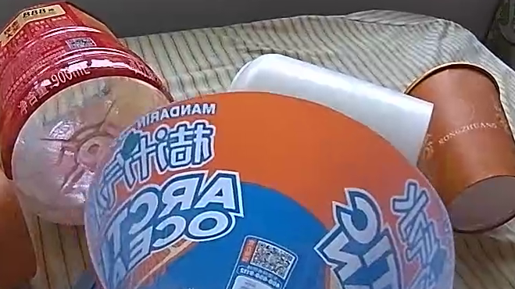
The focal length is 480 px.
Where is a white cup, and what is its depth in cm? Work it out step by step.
Location: (394, 115)
Edges: (247, 62), (425, 134)
Span in the image = √((425 - 247)² + (134 - 62)²) = 192 px
Physical span ≈ 9.0 cm
Distance = focal length × physical span / span in the image = 480 × 9.0 / 192 = 22.5 cm
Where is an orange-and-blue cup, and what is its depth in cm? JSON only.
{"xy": [273, 256], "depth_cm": 11.1}
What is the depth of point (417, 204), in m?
0.092
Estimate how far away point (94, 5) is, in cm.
43.9
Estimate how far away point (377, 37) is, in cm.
42.6
